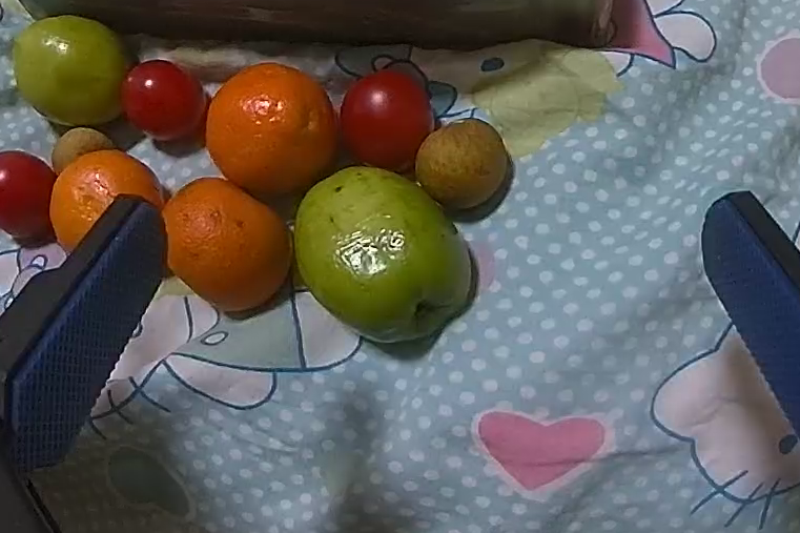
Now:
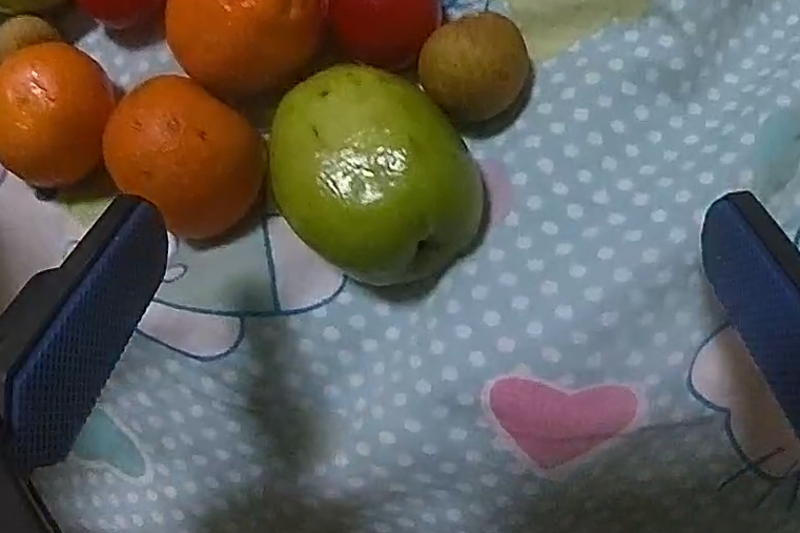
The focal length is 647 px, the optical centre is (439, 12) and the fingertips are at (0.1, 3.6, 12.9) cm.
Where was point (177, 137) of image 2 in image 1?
[219, 226]
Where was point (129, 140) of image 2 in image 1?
[179, 230]
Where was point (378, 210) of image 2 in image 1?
[382, 278]
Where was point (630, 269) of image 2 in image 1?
[591, 320]
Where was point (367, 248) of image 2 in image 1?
[374, 310]
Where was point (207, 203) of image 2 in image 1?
[244, 281]
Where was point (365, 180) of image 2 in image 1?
[371, 255]
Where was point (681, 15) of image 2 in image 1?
[632, 111]
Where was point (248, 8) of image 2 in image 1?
[274, 123]
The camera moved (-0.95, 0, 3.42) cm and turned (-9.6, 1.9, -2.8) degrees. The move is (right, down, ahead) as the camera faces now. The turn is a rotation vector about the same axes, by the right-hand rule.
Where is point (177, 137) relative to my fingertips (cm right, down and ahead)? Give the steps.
Match in image 1: (219, 226)
Lens distortion: too large to triangulate
Depth by eye ≈ 13.6 cm
Right of the camera ≈ -5.9 cm
Down from the camera ≈ 2.8 cm
From the fingertips = (right, down, depth) - fingertips = (-5.9, 2.8, 13.6) - (0.1, 3.6, 12.9) = (-6.0, -0.8, 0.7) cm
Is that point where the fingertips would close? no
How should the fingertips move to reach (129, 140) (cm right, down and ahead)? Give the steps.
Match in image 1: (179, 230)
Lens distortion: too large to triangulate
Depth by eye ≈ 13.6 cm
Right of the camera ≈ -7.2 cm
Down from the camera ≈ 3.0 cm
From the fingertips = (right, down, depth) - fingertips = (-7.2, 3.0, 13.6) - (0.1, 3.6, 12.9) = (-7.3, -0.6, 0.7) cm
Is that point where the fingertips would close? no
